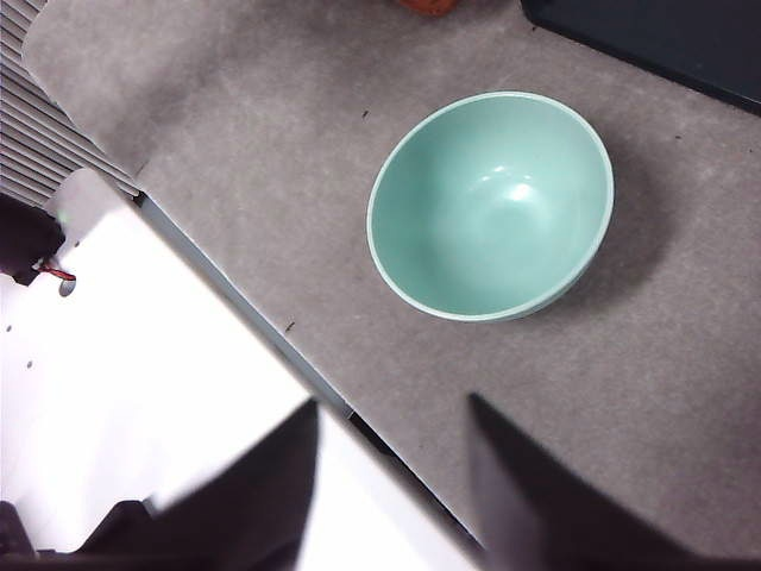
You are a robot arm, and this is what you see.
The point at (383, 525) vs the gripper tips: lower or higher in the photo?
lower

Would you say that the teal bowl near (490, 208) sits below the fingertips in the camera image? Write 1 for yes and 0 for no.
0

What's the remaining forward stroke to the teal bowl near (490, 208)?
approx. 201 millimeters

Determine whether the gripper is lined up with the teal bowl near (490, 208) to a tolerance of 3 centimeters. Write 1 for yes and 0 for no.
0

